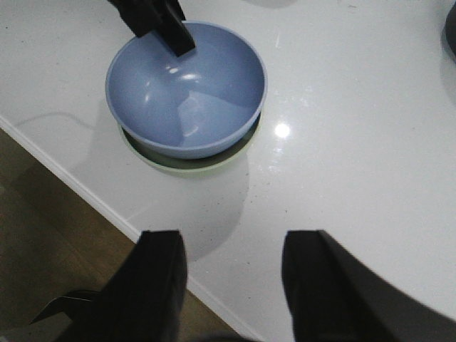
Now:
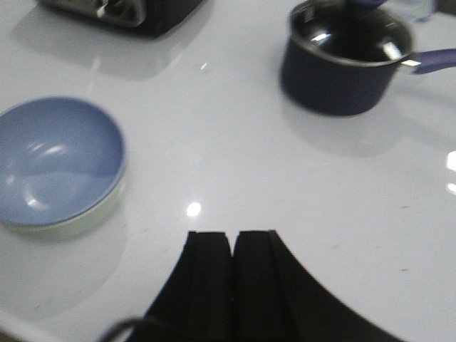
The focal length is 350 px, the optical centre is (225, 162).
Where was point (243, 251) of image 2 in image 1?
on the gripper
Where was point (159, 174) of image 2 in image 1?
[287, 125]
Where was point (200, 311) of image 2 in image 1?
on the gripper
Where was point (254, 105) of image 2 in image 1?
[406, 58]
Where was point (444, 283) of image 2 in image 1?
out of view
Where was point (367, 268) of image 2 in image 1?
out of view
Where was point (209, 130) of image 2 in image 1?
[348, 81]
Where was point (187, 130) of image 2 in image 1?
[322, 78]
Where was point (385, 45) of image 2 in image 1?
out of view
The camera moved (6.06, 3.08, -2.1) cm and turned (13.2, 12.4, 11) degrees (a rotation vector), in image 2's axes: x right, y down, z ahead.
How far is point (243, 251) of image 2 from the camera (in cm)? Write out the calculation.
Same point in image 1: it moves with the camera, so can't triangulate
Estimated depth: about 10.4 cm
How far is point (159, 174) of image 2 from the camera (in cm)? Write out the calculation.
Same point in image 1: (287, 125)
Lens distortion: small
Without the rotation = (287, 125) rotated by (-13.2, -12.4, -11) degrees = (210, 202)
Shift in x = 210 - 159 = 51 px
Pixels from centre = 210 - 225 = -15 px
Depth = (focal length * move right - pixels from centre * move ahead) / shift = (350 * 6.06 - (-15) * (-2.1)) / 51 = (2121 - 31.5) / 51 = 2089.5 / 51 = 41.0 cm
